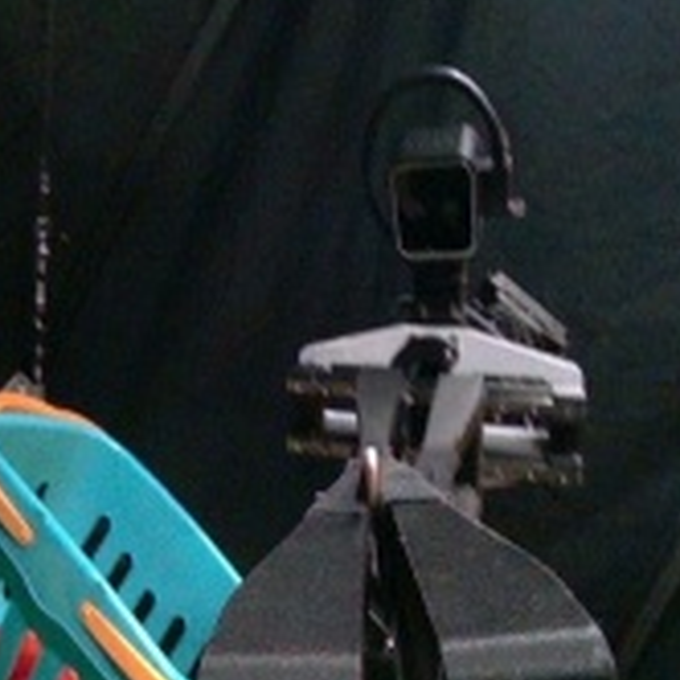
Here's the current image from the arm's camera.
**Work out whether point (251, 428) or point (190, 538) is the more distant one.**
Point (251, 428)

**Compared with point (555, 145), is point (71, 489) closer to the camera? Return a boolean.**
True

**Depth reading at point (260, 309)? A rough figure will do.**
688 mm

**How far off is point (22, 645) from point (260, 309)? A rough figure will do.**
363 mm

**dist point (67, 612) to point (251, 428)? A rough figure will do.**
344 mm

**Quick one: depth of point (67, 612)? A rough figure will do.**
362 mm

**does point (22, 645) exceed 600 mm in distance from the camera
Return a boolean.**
False

